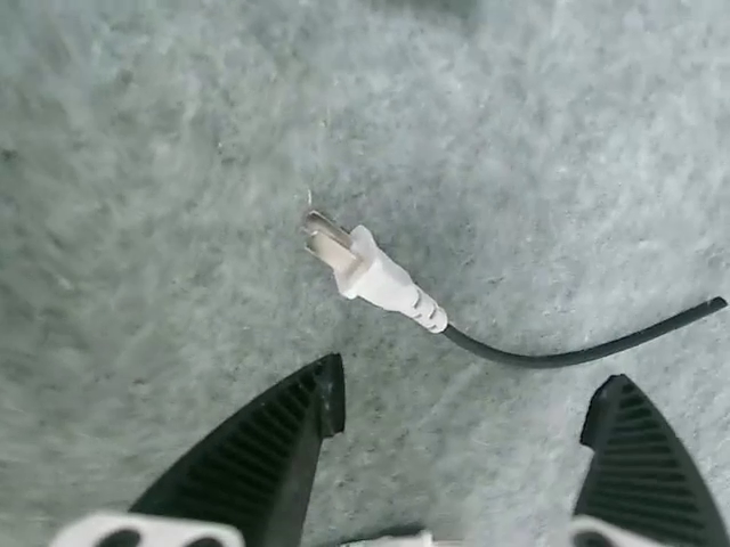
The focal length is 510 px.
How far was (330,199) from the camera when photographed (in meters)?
0.147

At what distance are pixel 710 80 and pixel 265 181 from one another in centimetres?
13.9

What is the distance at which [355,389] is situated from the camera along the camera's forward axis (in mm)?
188

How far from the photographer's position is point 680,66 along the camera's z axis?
15.3 centimetres

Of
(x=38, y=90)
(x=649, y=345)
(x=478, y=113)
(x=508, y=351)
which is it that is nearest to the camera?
(x=38, y=90)

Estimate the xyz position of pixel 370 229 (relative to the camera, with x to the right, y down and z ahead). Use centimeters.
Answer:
(-0.2, -1.4, 15.5)

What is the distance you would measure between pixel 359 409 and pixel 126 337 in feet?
0.281

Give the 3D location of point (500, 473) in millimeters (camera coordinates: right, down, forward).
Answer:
(57, 92, 238)

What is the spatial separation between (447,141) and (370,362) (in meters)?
0.082

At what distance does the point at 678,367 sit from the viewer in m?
0.232

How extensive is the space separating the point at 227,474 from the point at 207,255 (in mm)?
74

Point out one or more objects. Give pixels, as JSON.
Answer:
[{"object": "plug", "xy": [371, 275]}]

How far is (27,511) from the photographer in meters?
0.178

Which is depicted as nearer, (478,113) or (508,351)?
(478,113)

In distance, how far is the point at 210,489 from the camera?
8.4cm

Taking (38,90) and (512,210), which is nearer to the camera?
(38,90)

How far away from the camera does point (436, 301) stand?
0.176 metres

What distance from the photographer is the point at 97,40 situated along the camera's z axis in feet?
0.372
